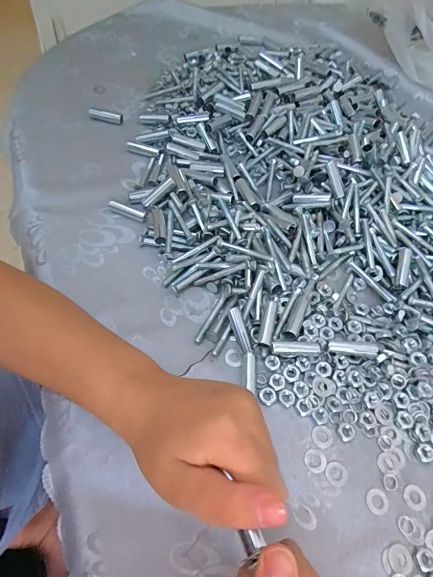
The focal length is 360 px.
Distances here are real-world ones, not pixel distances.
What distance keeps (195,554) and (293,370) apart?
14.4 cm

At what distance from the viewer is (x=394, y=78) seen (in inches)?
22.46

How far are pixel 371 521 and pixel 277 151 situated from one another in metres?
0.375

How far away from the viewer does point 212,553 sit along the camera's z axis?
22.9 centimetres

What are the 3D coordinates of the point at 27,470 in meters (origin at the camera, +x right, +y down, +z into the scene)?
(-0.214, 0.206, 0.406)

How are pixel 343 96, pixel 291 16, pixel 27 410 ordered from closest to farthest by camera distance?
pixel 27 410
pixel 343 96
pixel 291 16

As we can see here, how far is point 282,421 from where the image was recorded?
277 mm

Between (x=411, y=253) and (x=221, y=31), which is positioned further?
(x=221, y=31)

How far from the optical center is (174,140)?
41.3 centimetres

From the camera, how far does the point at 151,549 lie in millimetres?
227

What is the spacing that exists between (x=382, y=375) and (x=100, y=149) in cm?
37.2

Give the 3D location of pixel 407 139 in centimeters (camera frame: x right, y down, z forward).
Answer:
(22.2, -17.3, 41.5)

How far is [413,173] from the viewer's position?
0.400 m

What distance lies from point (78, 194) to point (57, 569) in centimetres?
41.8

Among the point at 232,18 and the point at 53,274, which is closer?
the point at 53,274

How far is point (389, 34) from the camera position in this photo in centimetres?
56.0

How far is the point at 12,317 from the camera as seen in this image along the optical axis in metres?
0.246

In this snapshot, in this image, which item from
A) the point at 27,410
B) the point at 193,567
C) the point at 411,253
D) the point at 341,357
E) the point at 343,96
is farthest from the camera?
the point at 343,96

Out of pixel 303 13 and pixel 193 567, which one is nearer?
pixel 193 567

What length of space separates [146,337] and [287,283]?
14.2 cm

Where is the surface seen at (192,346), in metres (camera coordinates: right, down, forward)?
(-0.020, 0.049, 0.299)

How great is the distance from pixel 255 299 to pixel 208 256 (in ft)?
0.203

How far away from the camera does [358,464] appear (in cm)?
26.7
